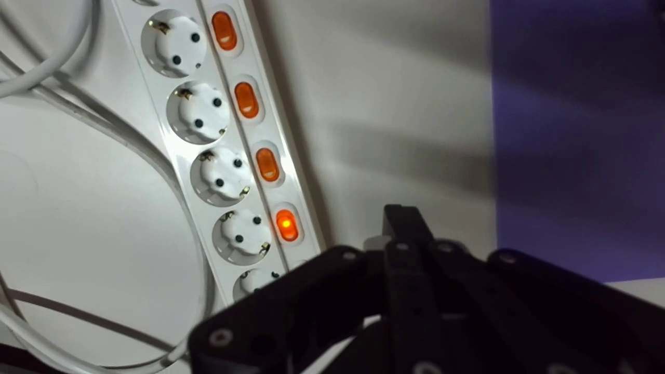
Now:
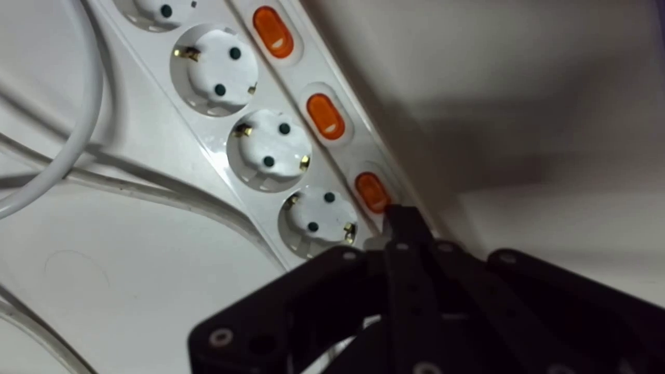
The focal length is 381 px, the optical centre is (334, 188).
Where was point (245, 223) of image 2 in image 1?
[169, 168]
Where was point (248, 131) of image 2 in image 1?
[189, 96]
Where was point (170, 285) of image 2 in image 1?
[90, 205]
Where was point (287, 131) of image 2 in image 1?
[218, 104]
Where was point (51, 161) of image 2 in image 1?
[23, 73]
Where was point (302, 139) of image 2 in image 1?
[227, 113]
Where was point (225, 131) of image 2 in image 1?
[170, 89]
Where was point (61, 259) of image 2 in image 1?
[0, 159]
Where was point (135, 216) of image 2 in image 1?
[79, 140]
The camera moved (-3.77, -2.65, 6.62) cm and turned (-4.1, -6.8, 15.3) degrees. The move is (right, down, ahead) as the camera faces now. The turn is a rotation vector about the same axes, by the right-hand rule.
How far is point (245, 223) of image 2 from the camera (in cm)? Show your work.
In image 1: (169, 168)
Lens distortion: small
Corrected for the turn = (169, 168) rotated by (4.1, 6.8, -15.3) degrees = (217, 179)
Parallax in y = 179 - 223 = -44 px
Pixels from centre = 179 - 188 = -9 px
Depth = (focal length * move down - pixels from centre * move ahead) / parallax = (381 * (-2.65) - (-9) * 6.62) / (-44) = (-1009.65 - (-59.58)) / (-44) = -950.07 / (-44) = 21.6 cm
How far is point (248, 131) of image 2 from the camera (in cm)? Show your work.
In image 1: (189, 96)
Lens distortion: small
Corrected for the turn = (189, 96) rotated by (4.1, 6.8, -15.3) degrees = (215, 106)
Parallax in x = 215 - 248 = -33 px
Pixels from centre = 215 - 334 = -119 px
Depth = (focal length * move right - pixels from centre * move ahead) / parallax = (381 * (-3.77) - (-119) * 6.62) / (-33) = (-1436.37 - (-787.78)) / (-33) = -648.59 / (-33) = 19.7 cm
